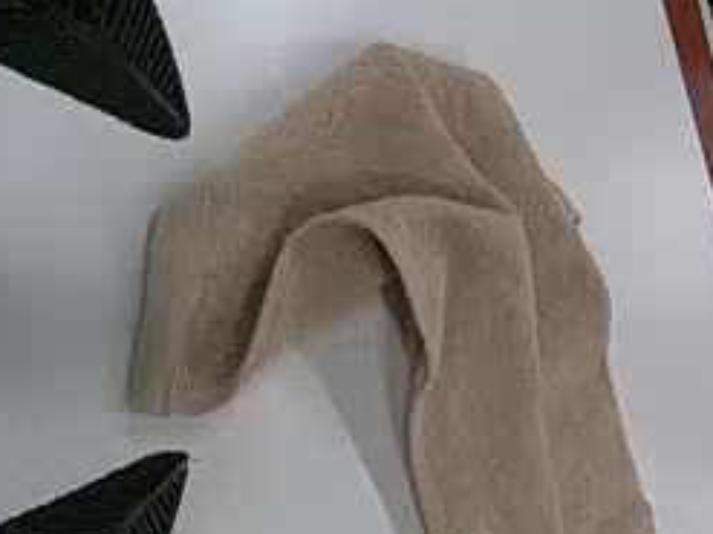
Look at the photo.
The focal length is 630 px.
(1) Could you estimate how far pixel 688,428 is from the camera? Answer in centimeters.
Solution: That's 46.8 centimeters.
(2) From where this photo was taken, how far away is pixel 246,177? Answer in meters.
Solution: It's 0.265 meters away.
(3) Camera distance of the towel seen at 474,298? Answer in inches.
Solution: I'd estimate 12.8 inches.
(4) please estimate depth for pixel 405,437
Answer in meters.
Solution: The depth is 0.313 meters.
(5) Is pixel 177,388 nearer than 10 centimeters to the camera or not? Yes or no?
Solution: no
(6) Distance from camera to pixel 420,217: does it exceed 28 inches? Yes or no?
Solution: no
